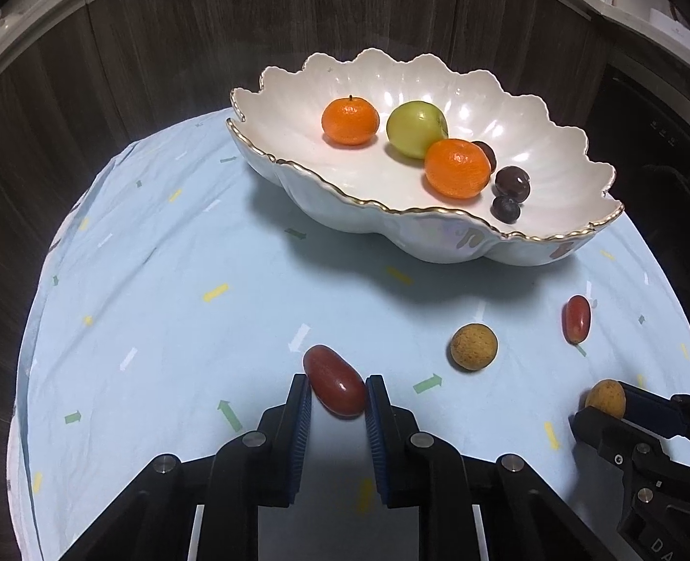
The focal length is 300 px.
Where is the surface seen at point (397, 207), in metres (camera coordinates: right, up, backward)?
(0.034, 0.047, -0.190)

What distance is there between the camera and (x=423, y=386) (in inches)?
5.04

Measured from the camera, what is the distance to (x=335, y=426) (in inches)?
4.58

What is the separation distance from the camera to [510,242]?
0.110m

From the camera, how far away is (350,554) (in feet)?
0.268

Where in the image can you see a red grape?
(336, 387)

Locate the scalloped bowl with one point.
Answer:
(341,181)

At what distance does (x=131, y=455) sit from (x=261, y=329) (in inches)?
3.74

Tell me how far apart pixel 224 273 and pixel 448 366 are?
0.130 meters

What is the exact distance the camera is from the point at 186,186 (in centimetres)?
21.4

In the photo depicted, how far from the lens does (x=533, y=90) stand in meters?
0.472

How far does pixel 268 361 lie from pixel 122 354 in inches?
3.41

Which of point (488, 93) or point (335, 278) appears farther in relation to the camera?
point (488, 93)

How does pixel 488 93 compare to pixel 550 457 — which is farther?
pixel 488 93

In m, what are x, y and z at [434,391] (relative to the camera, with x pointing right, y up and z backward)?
(0.041, -0.050, -0.127)

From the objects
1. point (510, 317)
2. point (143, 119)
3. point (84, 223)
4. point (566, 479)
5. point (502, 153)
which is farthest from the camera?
point (143, 119)

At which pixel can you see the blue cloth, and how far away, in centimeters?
[170,318], 14.3 centimeters

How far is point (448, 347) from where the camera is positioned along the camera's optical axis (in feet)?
0.459

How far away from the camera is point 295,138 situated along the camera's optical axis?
22.0cm

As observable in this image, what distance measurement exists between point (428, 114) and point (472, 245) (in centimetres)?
14.1
